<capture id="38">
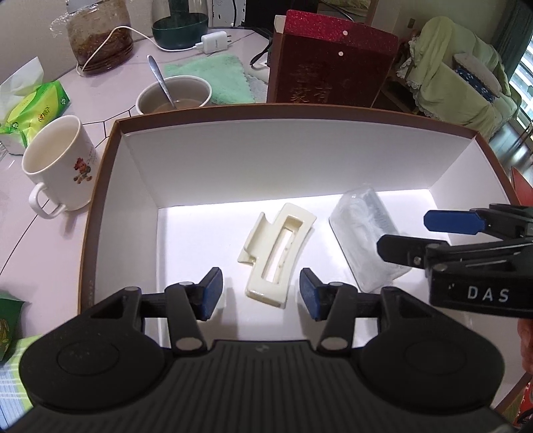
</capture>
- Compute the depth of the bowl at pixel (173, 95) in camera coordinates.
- The camera is 10.3 inches from the bowl at pixel (173, 95).
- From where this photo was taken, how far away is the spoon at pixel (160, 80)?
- Its depth is about 9.6 inches.
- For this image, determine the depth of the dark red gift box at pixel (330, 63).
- About 7.3 inches.
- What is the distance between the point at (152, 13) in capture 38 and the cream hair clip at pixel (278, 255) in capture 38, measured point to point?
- I get 20.8 inches.
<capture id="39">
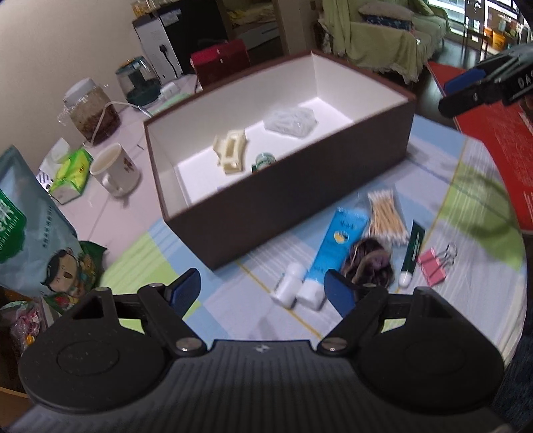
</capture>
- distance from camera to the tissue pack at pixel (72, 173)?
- Close to 19.1 inches.
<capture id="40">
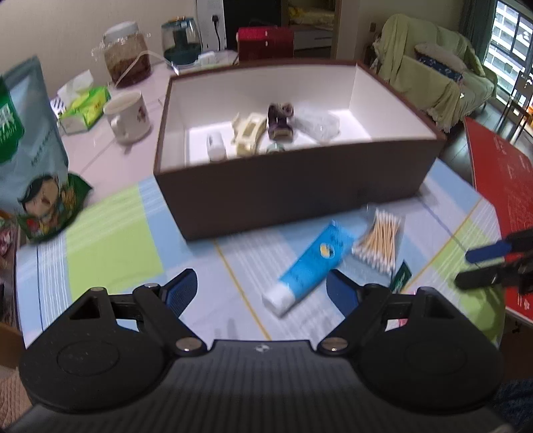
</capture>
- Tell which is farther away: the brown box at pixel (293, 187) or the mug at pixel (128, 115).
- The mug, by depth.
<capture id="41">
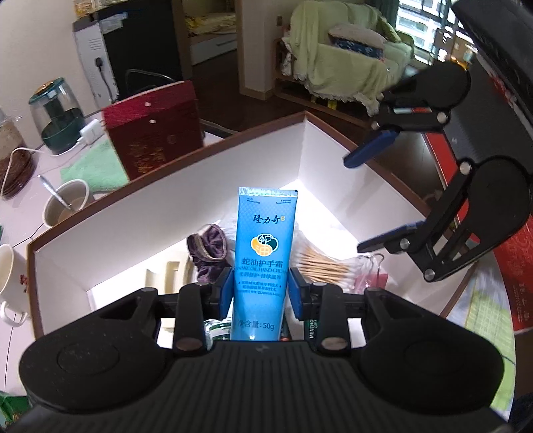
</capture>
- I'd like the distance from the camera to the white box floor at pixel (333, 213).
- Estimated at 12.7 inches.
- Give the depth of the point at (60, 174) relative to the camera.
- Approximately 15.3 inches.
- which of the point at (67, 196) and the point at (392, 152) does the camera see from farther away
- The point at (392, 152).
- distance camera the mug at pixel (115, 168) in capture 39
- Close to 15.6 inches.
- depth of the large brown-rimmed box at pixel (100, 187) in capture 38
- Maybe 4.5 inches.
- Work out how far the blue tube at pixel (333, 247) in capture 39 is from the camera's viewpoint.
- About 11.0 inches.
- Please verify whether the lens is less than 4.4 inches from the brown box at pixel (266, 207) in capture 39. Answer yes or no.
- No
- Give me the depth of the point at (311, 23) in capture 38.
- Estimated at 6.2 inches.
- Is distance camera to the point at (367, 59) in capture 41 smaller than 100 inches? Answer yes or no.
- Yes
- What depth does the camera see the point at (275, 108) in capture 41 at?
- Roughly 74.5 inches from the viewpoint.
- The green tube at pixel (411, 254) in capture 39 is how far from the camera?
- I'd say 10.0 inches.
